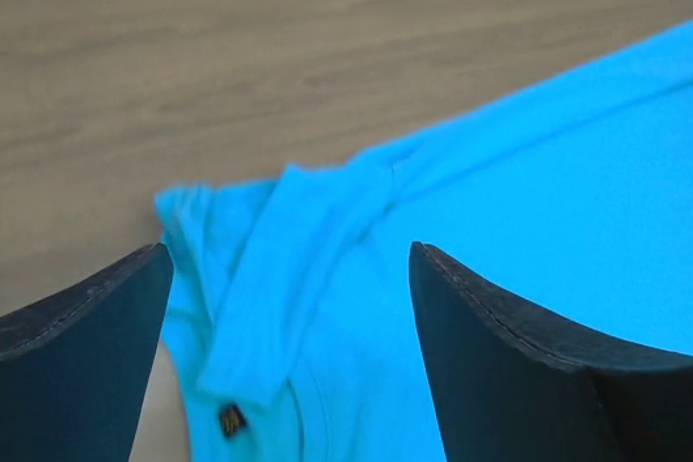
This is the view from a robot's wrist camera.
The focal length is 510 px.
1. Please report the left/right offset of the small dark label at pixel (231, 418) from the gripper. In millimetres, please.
left 41 mm
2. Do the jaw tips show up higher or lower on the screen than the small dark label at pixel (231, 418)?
higher
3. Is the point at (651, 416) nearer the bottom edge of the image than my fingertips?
yep
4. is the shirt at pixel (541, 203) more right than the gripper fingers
yep
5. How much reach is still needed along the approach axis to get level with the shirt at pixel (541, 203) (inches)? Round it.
7 in
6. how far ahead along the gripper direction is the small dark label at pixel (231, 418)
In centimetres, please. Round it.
1 cm
